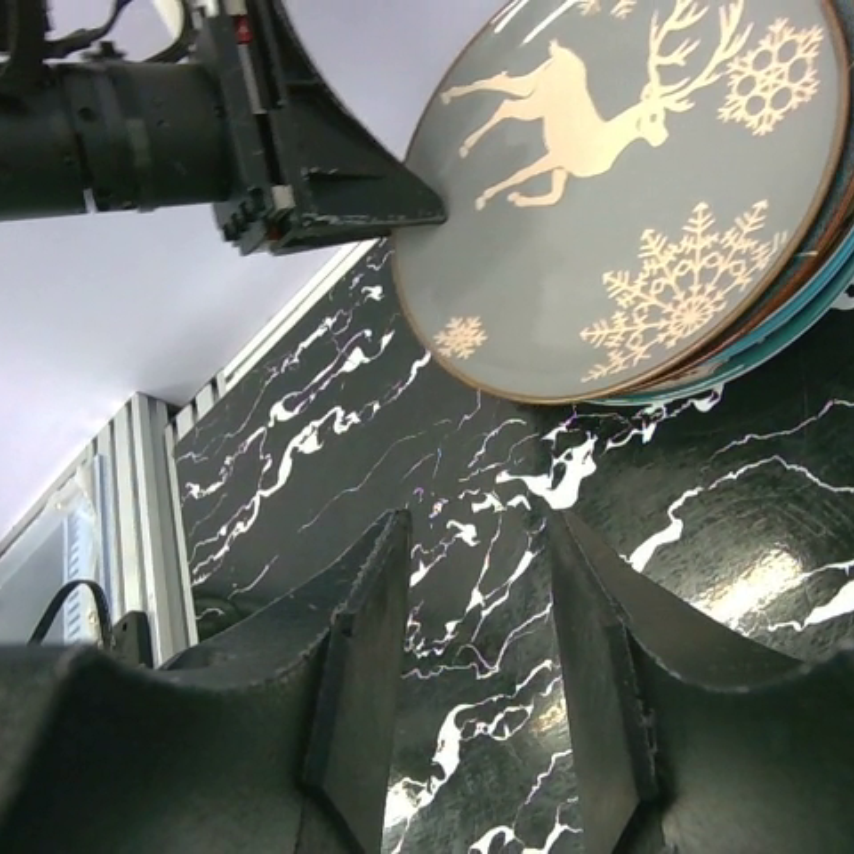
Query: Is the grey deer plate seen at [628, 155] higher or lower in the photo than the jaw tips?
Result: higher
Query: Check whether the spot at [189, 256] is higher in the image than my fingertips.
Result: yes
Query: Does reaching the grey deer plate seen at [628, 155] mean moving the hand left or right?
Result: right
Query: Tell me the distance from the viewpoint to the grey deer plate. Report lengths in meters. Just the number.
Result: 0.299
